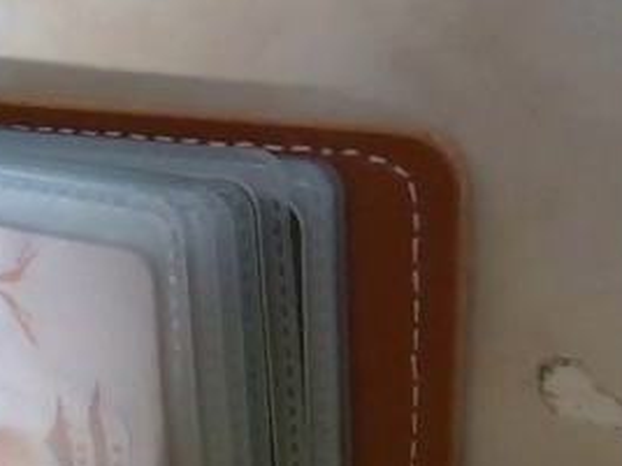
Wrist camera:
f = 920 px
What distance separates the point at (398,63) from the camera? approx. 82 mm
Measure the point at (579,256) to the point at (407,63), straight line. approx. 23 mm
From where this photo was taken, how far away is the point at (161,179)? approx. 84 mm
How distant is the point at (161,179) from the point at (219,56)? approx. 14 mm
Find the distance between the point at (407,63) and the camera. approx. 81 mm
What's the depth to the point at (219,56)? approx. 89 mm
